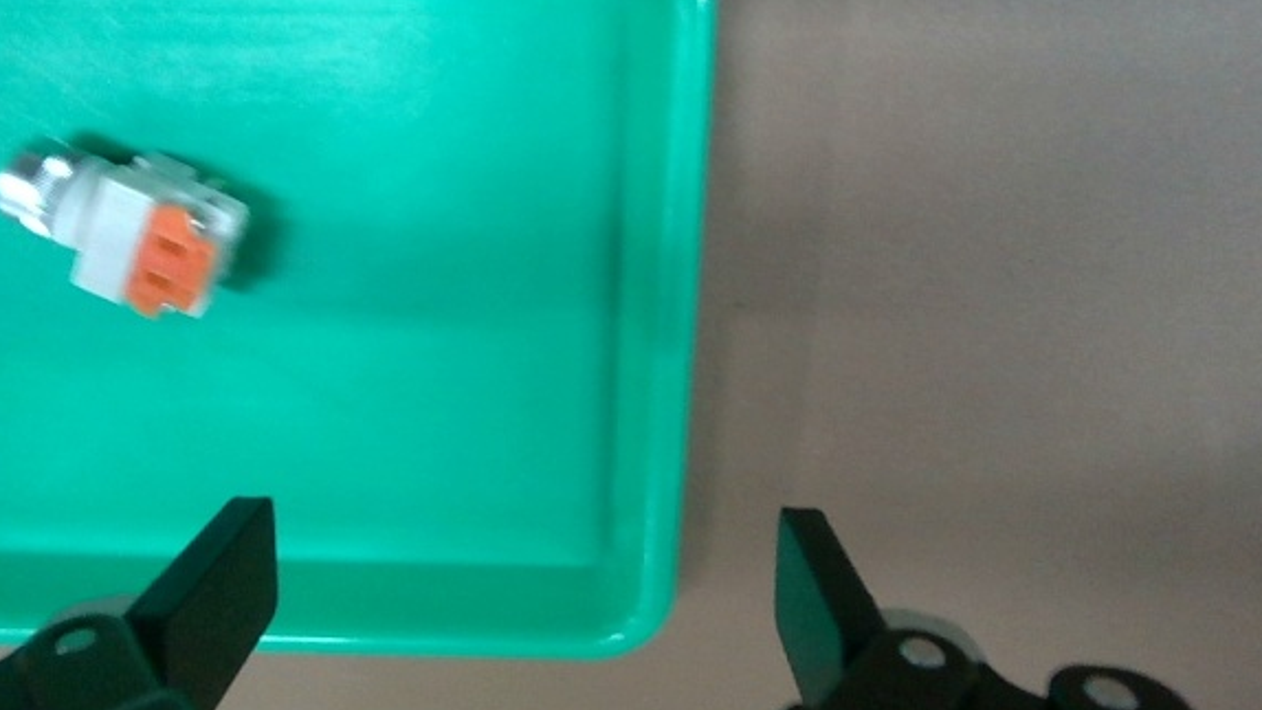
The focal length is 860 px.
> The orange block width? Tell me briefly.
That'd be about 1.7 inches.
> If you measured the orange block with a tape, what would you get along its longest side? Tell me briefly.
2.6 inches.
> Tell me the distance from the viewpoint to the orange block. Tell me briefly.
Somewhere near 9.3 inches.
